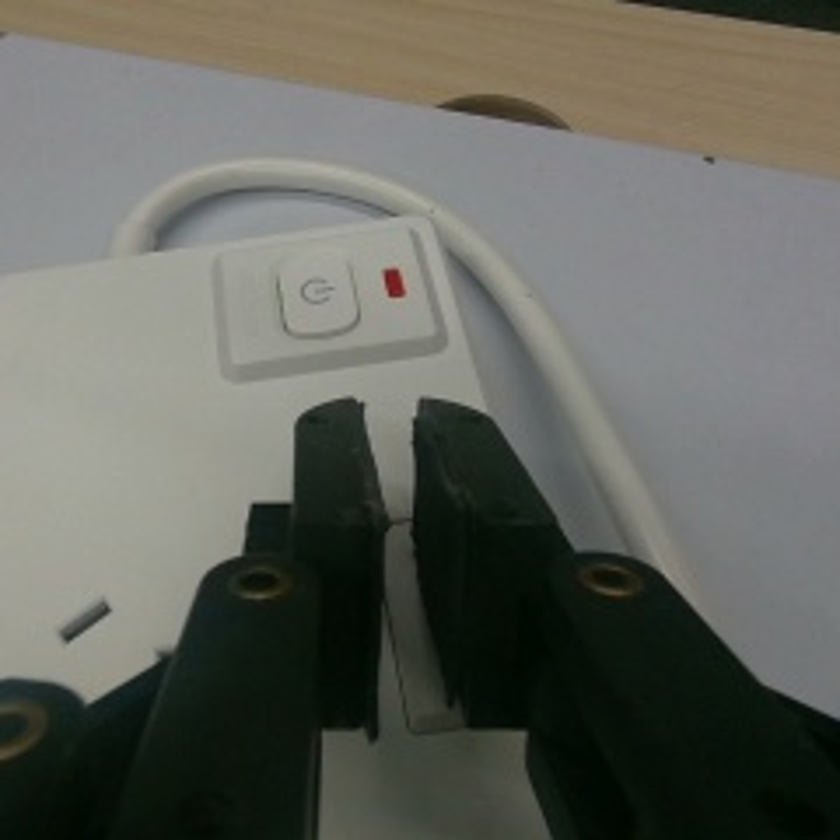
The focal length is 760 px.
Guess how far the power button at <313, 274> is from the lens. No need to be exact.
5 in
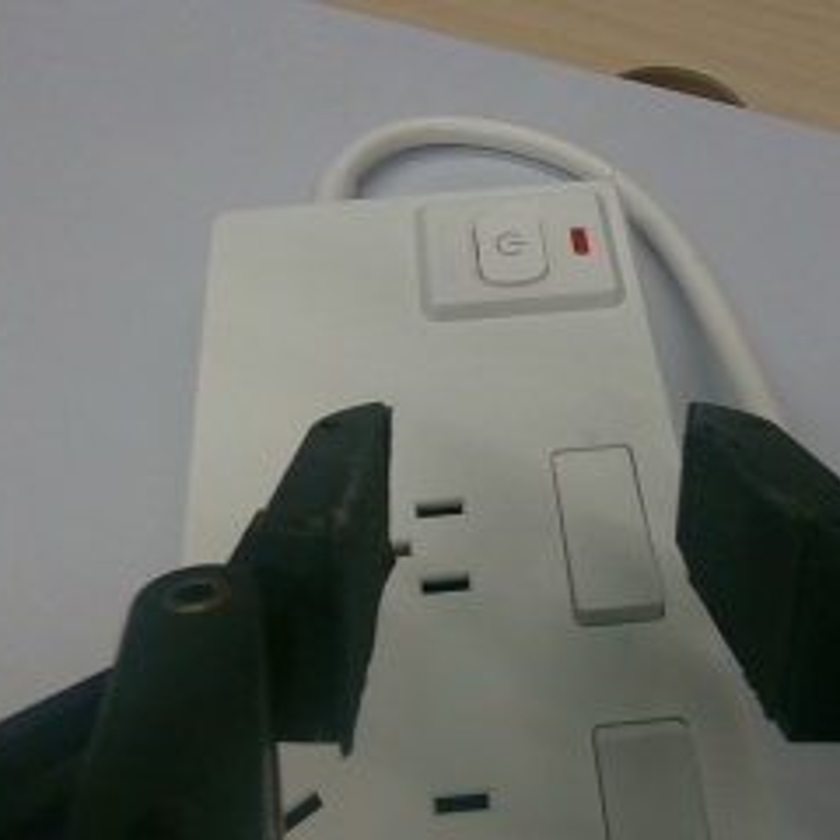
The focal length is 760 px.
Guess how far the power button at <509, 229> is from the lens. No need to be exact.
6 in
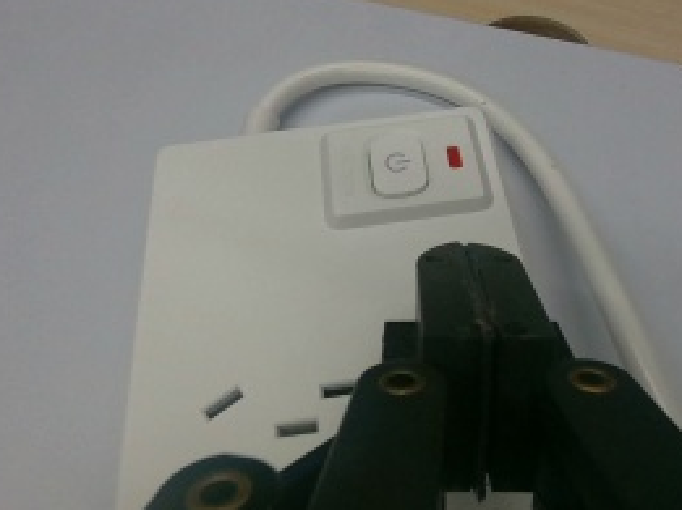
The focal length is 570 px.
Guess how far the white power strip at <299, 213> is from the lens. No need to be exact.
5 in
